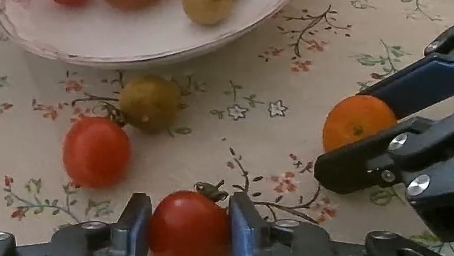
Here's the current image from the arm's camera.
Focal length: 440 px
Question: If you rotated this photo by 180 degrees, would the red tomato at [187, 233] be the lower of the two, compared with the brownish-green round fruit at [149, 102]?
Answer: no

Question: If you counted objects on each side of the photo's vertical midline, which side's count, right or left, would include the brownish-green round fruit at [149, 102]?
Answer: left

